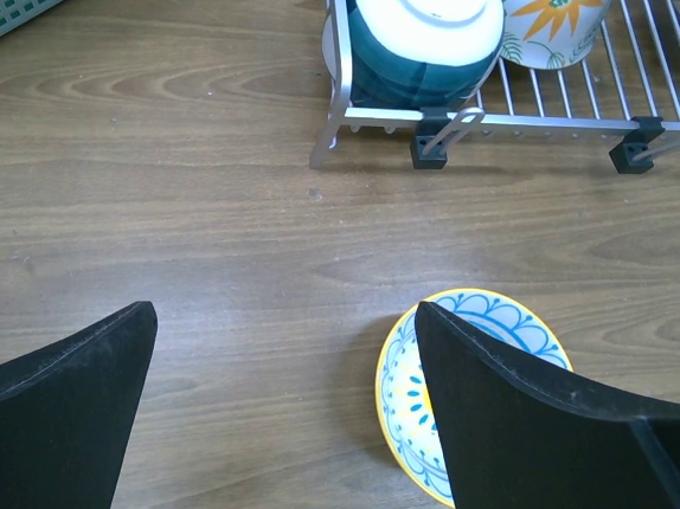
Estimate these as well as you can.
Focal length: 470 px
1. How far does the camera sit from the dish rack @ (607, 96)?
39.8 cm
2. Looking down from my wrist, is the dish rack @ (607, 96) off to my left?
no
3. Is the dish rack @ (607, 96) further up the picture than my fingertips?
yes
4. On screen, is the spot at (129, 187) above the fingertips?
yes
